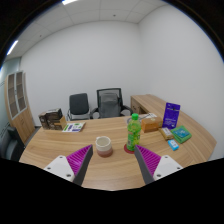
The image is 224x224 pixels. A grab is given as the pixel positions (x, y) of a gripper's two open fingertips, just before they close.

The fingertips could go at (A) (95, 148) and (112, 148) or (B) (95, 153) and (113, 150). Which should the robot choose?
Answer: A

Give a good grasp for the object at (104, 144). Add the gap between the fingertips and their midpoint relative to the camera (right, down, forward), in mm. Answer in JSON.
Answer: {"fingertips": [[94, 147], [112, 144]], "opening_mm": 90, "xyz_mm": [-43, 169, 407]}

